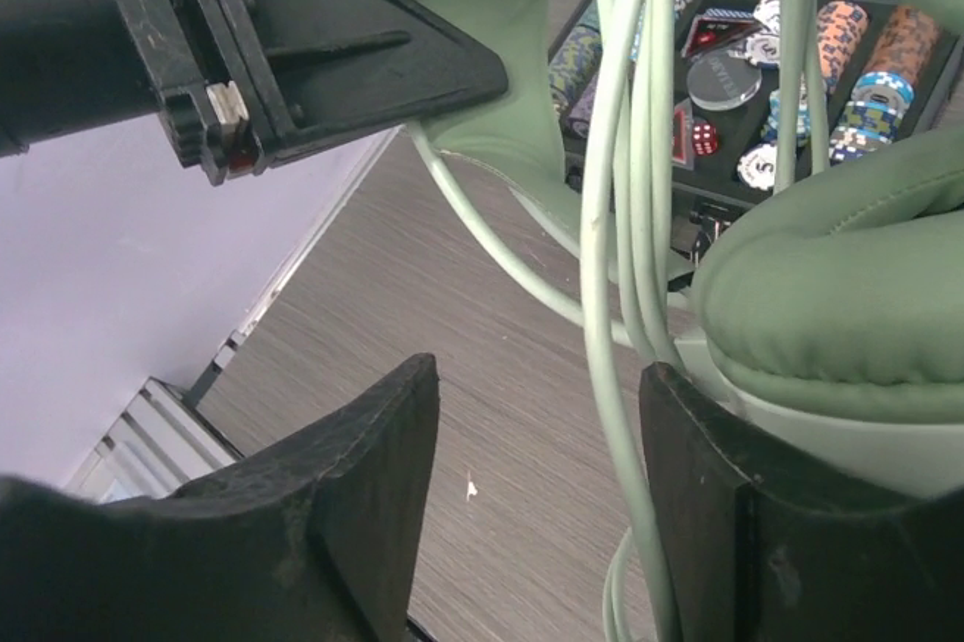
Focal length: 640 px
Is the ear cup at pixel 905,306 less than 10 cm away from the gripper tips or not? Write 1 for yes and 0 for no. 1
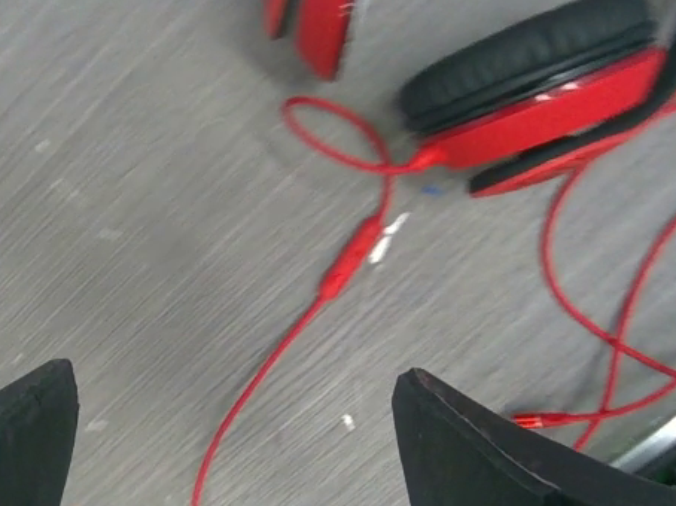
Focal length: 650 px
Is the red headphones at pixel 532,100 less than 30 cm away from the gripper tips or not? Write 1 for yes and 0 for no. 1
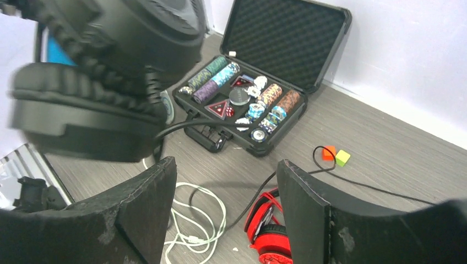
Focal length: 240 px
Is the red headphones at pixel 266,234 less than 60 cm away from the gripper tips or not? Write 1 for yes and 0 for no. 1
